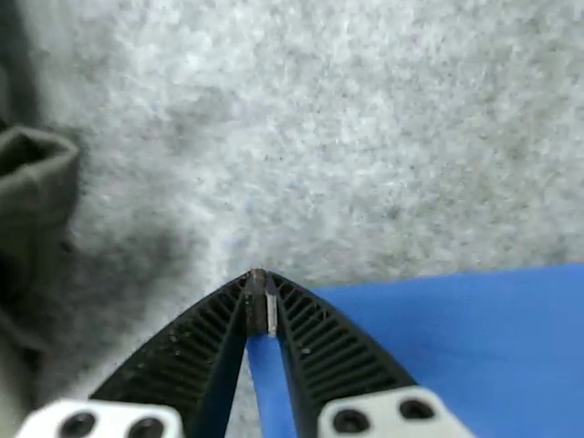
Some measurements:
**What distance separates the point at (109, 372) from the camera? Reply in plain English.**
Depth: 0.126 meters.

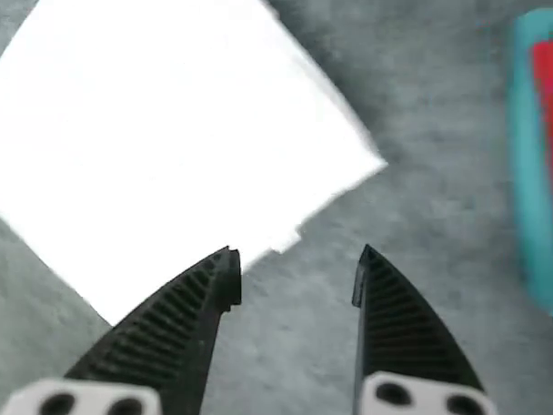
**What distance separates the point at (315, 157) from the camera? Reply in plain English.**
Depth: 0.195 meters.

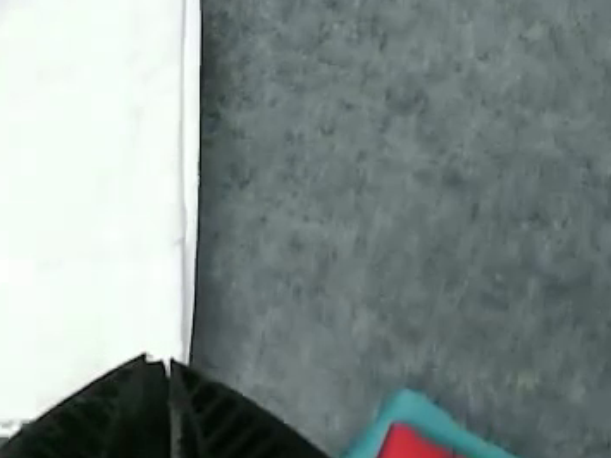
**What distance separates the point at (572, 396) from the camera? Reply in plain English.**
Depth: 0.294 meters.

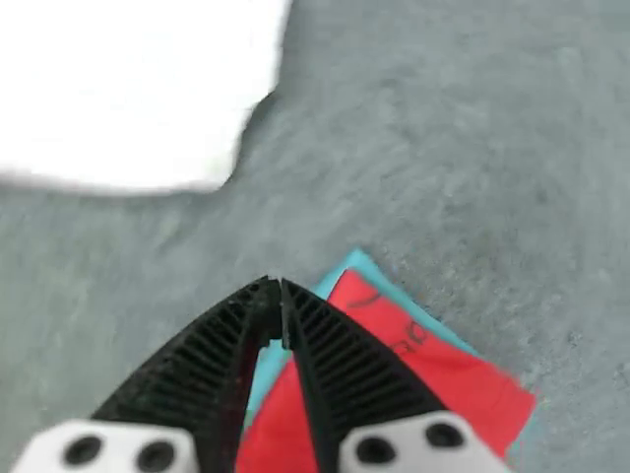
**What distance separates the point at (109, 213) from the camera? Reply in plain English.**
Depth: 0.230 meters.

